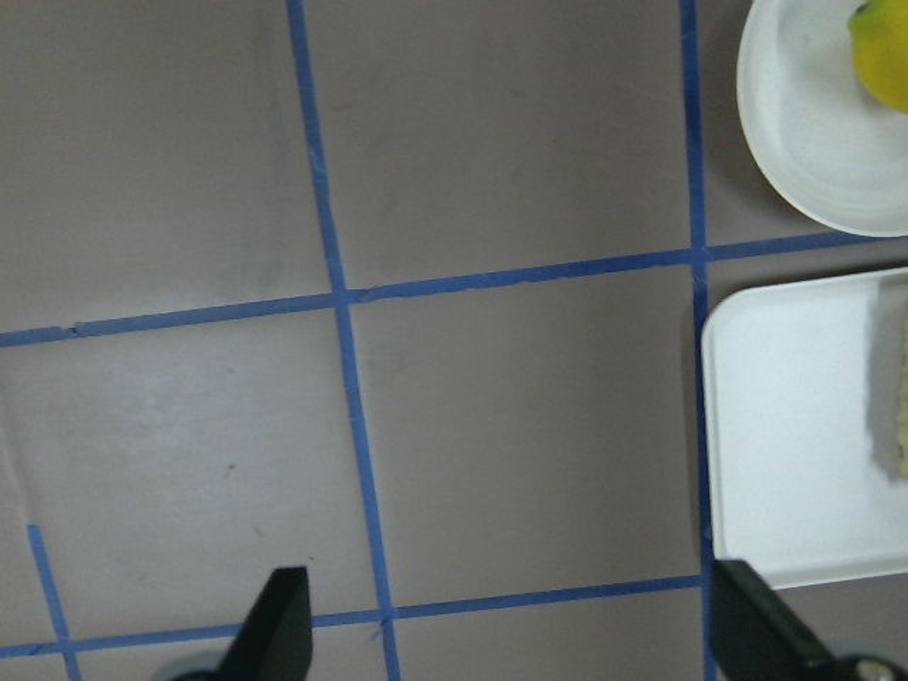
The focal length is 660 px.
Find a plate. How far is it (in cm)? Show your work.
Position in the image: (802, 358)
Edges: (805, 283), (805, 583)
Apparent size = 583 - 283 = 300 px
Actual size ≈ 22.1 cm
Depth = focal length * actual size / apparent size = 660 * 22.1 / 300 = 48.6 cm
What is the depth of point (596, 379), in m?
0.454
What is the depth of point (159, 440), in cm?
46.4
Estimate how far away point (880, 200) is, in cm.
42.1
